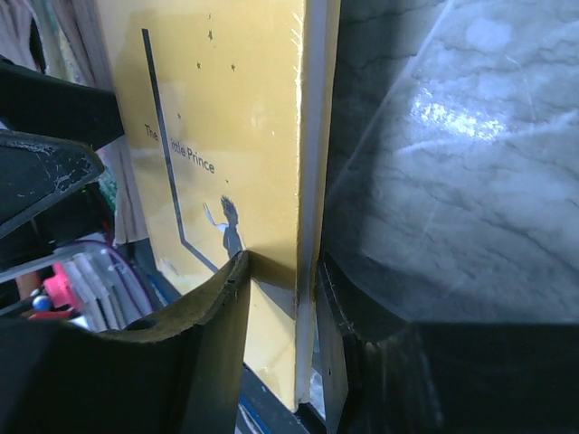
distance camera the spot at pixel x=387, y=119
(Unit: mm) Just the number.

102

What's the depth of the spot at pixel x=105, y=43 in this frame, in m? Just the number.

0.170

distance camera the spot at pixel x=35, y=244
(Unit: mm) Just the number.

397

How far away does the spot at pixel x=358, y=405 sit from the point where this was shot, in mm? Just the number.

54

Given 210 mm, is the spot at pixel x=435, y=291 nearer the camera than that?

Yes

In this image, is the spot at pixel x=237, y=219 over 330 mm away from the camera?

No

